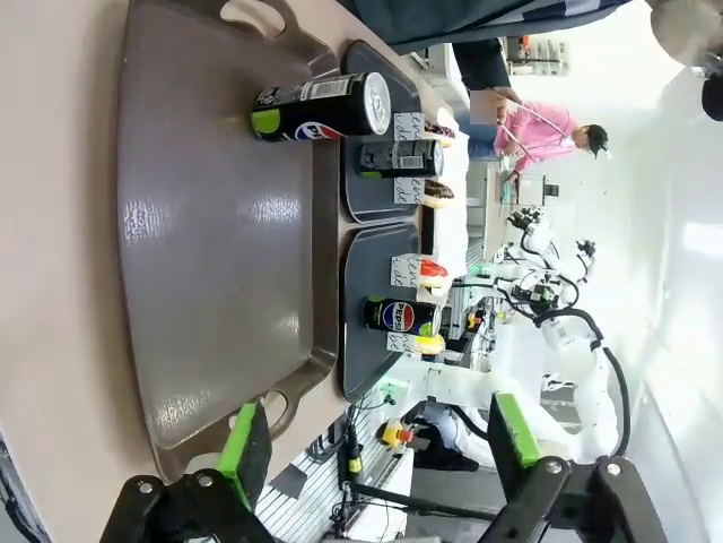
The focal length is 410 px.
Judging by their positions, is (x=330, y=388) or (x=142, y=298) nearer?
(x=142, y=298)

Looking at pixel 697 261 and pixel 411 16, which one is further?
pixel 697 261

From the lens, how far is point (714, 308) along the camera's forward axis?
1.95 metres

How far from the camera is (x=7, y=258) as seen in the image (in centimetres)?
16.7

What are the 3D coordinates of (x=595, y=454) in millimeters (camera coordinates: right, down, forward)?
(594, 448, 852)

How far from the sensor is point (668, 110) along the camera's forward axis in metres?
2.53

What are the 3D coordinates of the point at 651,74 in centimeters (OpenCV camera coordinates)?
(254.7, -178.1, 262.7)

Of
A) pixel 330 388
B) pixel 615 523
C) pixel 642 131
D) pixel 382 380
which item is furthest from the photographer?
pixel 642 131

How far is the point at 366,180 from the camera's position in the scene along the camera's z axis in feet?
1.95

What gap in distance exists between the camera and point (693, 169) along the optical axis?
225.0 cm

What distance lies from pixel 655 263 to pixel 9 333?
369.5 centimetres

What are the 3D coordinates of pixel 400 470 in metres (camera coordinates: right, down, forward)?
(0.137, 0.673, 1.321)

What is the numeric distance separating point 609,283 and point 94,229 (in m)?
4.17

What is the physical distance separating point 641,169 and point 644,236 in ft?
2.13

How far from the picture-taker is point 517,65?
3561 millimetres

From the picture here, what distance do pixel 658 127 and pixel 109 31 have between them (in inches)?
153.38

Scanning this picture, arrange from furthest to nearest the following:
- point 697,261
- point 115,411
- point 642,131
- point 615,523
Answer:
1. point 642,131
2. point 697,261
3. point 115,411
4. point 615,523

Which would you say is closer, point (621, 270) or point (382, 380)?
point (382, 380)

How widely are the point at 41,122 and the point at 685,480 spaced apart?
315.3 centimetres

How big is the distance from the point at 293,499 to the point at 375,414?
42.7 cm

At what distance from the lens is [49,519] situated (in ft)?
0.59

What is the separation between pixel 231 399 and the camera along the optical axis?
359mm

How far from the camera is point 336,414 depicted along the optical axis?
57.4 cm
